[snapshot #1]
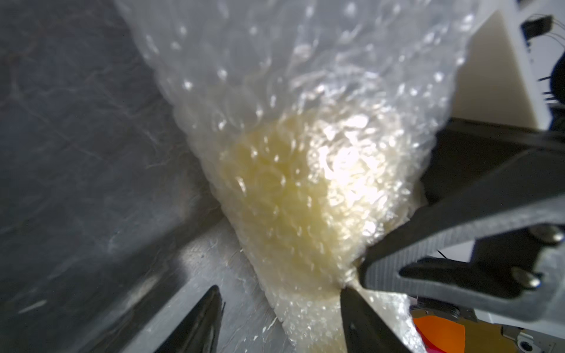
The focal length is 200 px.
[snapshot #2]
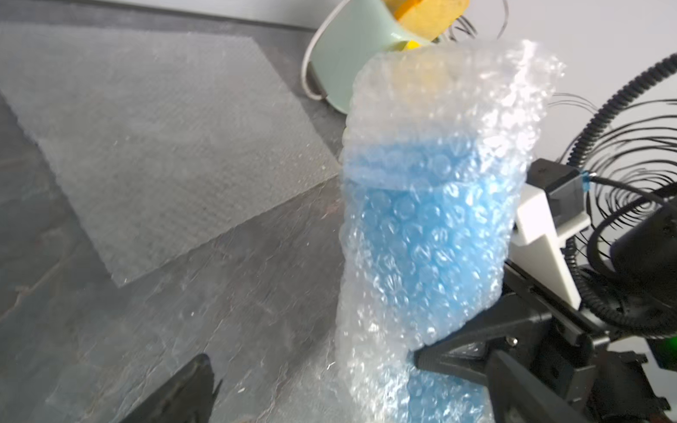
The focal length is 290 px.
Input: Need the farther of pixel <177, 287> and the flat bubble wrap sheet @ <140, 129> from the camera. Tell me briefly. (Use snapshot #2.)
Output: The farther one is the flat bubble wrap sheet @ <140, 129>.
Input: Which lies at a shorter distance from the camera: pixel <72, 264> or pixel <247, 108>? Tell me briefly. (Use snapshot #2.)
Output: Should be pixel <72, 264>.
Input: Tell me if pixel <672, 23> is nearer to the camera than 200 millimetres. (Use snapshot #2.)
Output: no
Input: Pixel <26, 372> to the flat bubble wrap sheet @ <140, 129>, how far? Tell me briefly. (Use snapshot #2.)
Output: Roughly 199 millimetres.
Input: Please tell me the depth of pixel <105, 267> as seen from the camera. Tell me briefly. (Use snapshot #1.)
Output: It's roughly 75 millimetres from the lens.
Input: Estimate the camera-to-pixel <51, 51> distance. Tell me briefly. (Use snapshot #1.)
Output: Roughly 61 millimetres.
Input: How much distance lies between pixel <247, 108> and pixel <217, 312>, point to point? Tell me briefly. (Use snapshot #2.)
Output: Roughly 248 millimetres.
